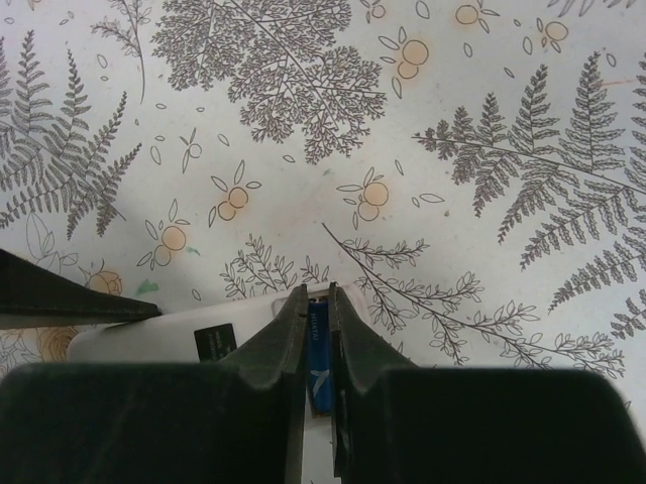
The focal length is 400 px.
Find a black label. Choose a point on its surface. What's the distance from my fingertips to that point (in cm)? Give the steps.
Where the fingertips would meet: at (319, 297), depth ≈ 14.9 cm
Black label: at (216, 342), depth ≈ 15.6 cm
Forward = object depth - fingertip depth = 15.6 - 14.9 = 0.7 cm
Right of the fingertips ≈ -4.1 cm
Down from the fingertips ≈ 1.9 cm
Total distance = sqrt(forward^2 + right^2 + down^2) = sqrt(0.7^2 + (-4.1)^2 + 1.9^2) = 4.6 cm
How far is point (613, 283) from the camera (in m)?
0.140
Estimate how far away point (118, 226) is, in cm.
19.0
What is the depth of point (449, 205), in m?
0.155
